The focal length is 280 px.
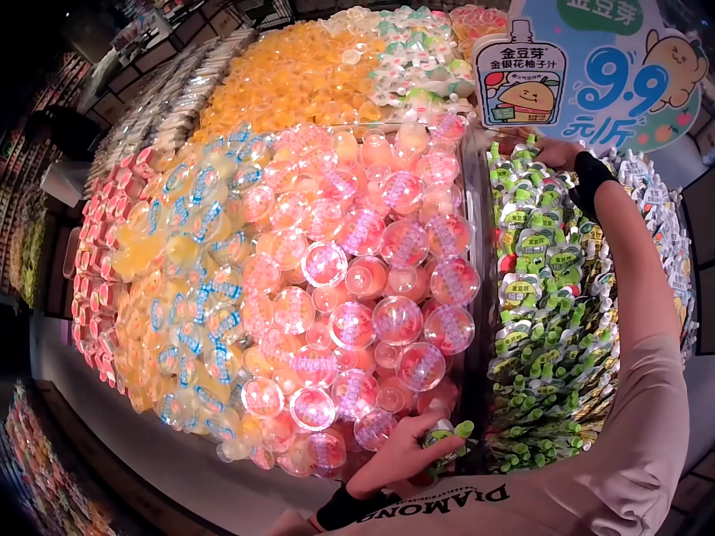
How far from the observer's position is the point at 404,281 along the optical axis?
0.412 metres

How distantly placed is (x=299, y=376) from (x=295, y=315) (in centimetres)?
10.0

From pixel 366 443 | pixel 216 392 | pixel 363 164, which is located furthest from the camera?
pixel 363 164

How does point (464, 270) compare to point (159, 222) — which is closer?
point (464, 270)

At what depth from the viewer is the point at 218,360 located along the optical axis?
420 mm

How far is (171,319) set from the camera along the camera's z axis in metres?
0.460

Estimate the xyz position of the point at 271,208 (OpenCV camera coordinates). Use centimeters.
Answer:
(-15.3, -10.6, 46.5)

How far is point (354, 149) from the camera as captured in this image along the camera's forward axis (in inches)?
19.72

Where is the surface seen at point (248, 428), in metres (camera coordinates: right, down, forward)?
(-0.214, 0.311, 0.438)

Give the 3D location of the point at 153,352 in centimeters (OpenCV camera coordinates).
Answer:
(-45.2, 18.5, 46.4)

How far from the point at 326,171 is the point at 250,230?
0.201 m

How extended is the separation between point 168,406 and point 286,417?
0.291 m

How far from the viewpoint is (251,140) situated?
51.4 centimetres

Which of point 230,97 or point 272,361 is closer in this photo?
point 272,361

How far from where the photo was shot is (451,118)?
44.7 centimetres

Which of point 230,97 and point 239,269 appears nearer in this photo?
point 239,269

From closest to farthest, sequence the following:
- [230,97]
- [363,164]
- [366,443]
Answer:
[366,443] < [363,164] < [230,97]

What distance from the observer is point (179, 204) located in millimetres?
431

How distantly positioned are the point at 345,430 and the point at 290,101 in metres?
0.769

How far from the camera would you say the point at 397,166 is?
1.619 ft

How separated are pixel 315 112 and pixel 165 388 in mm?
758

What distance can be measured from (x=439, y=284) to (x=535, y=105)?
15.36 inches

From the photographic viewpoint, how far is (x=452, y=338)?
0.372 metres
